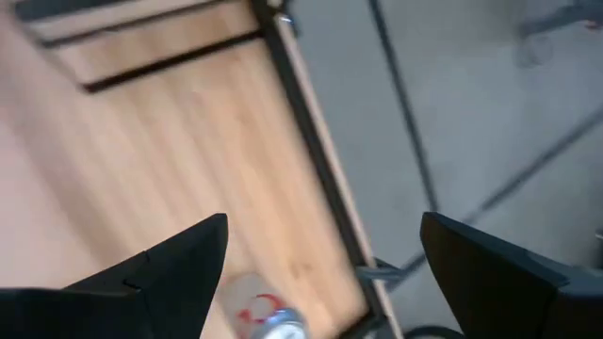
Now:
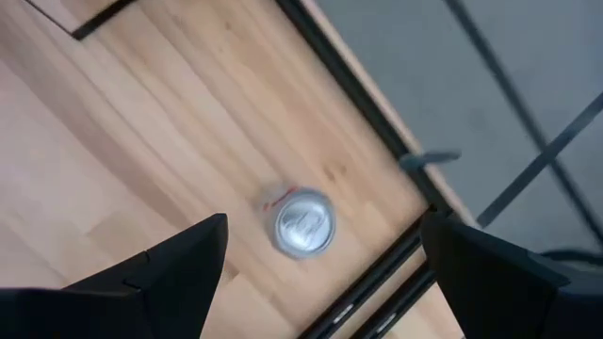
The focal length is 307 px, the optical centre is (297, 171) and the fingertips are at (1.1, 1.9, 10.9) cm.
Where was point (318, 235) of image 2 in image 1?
out of view
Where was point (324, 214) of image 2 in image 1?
[302, 334]
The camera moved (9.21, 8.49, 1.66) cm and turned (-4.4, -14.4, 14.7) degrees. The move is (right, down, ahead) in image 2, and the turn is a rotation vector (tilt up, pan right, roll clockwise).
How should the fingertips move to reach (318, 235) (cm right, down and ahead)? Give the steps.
Match in image 1: out of view, so can't triangulate
Depth: about 26.8 cm
Right of the camera = (x - centre x) * depth / focal length = (318 - 297) * 26.8 / 307 = 1.8 cm
Down from the camera = (y - centre y) * depth / focal length = (235 - 171) * 26.8 / 307 = 5.6 cm
Offset = (right, down, depth) - fingertips = (1.8, 5.6, 26.8) - (1.1, 1.9, 10.9) = (0.7, 3.7, 15.9) cm
Between the fingers? no
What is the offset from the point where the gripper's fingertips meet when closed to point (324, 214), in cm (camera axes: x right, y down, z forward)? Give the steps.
Match in image 1: (302, 334)
Lens distortion: small
Without the rotation = (302, 334) rotated by (4.4, 14.4, -14.7) degrees = (418, 296)
Shift in x = 418 - 324 = 94 px
Pixels from centre = 418 - 297 = 121 px
Depth = (focal length * move right - pixels from centre * move ahead) / shift = (307 * 9.21 - 121 * 1.66) / 94 = (2827.47 - 200.86) / 94 = 2626.61 / 94 = 27.9 cm
Right of the camera = (x - centre x) * depth / focal length = (324 - 297) * 27.9 / 307 = 2.5 cm
Down from the camera = (y - centre y) * depth / focal length = (214 - 171) * 27.9 / 307 = 3.9 cm
Offset = (right, down, depth) - fingertips = (2.5, 3.9, 27.9) - (1.1, 1.9, 10.9) = (1.4, 2.0, 17.0) cm
Between the fingers? no
